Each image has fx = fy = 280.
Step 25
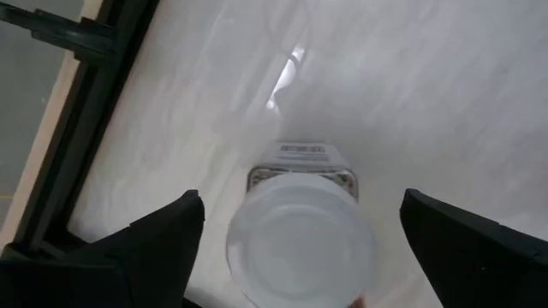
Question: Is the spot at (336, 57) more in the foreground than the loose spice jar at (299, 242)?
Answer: no

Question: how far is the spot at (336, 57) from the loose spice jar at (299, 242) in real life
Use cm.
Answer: 13 centimetres

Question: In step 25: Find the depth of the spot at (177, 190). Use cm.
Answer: 20 centimetres

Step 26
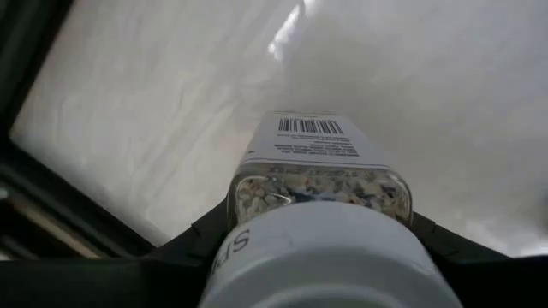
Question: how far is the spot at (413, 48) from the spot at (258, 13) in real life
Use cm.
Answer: 8 centimetres

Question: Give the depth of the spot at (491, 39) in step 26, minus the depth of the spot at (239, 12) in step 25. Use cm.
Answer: -4 centimetres

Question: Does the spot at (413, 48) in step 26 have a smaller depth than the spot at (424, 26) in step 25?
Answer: yes

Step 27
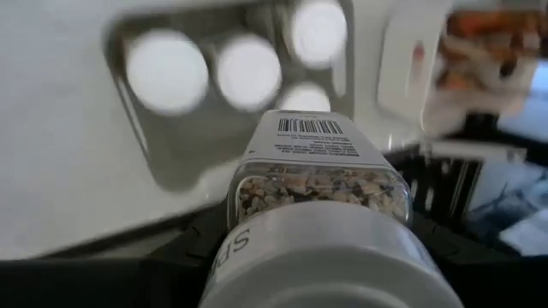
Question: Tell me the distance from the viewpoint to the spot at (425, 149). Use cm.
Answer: 46 centimetres

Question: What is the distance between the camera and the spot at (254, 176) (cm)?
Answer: 8 centimetres

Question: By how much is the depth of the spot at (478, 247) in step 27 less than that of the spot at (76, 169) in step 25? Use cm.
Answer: 13 centimetres

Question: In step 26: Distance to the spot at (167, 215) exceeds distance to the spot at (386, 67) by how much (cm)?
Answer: 4 centimetres

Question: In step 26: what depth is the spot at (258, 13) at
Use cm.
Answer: 14 centimetres

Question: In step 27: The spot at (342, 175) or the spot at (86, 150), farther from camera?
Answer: the spot at (86, 150)

